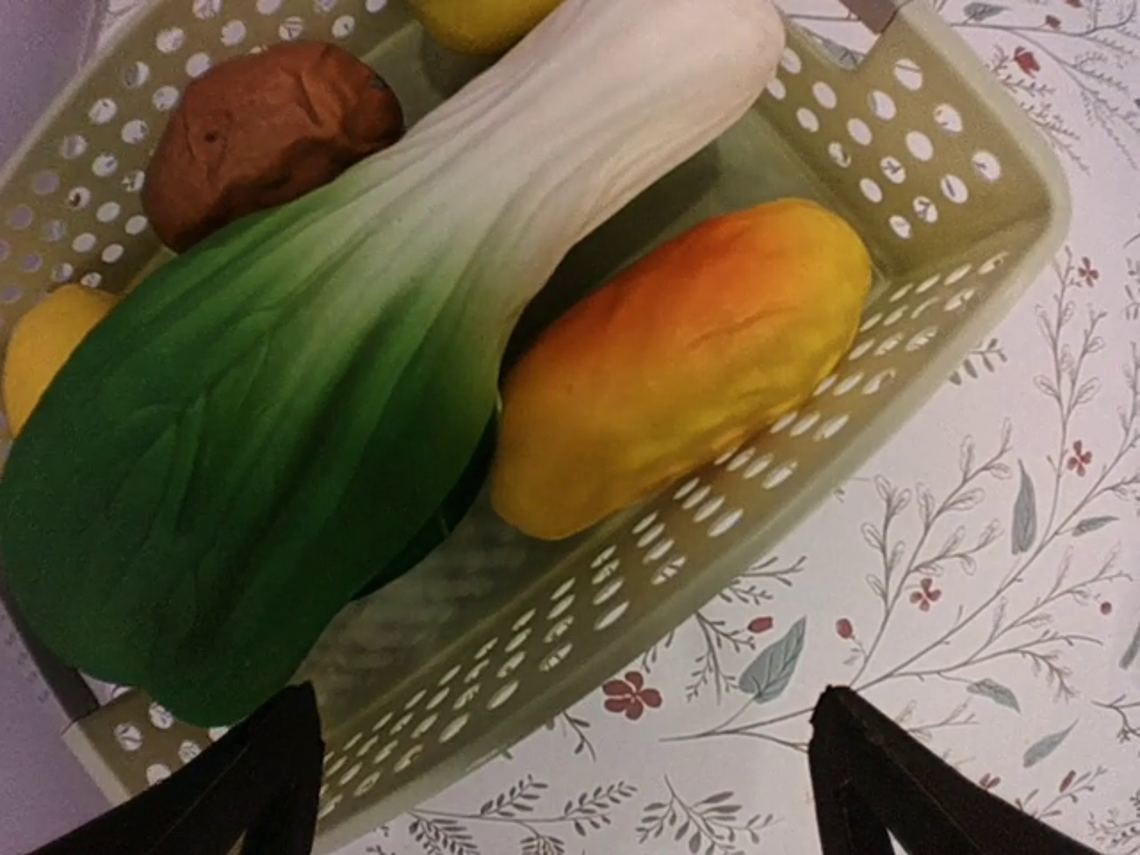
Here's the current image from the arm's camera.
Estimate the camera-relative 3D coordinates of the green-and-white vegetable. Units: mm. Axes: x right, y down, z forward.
(-57, 0, 107)
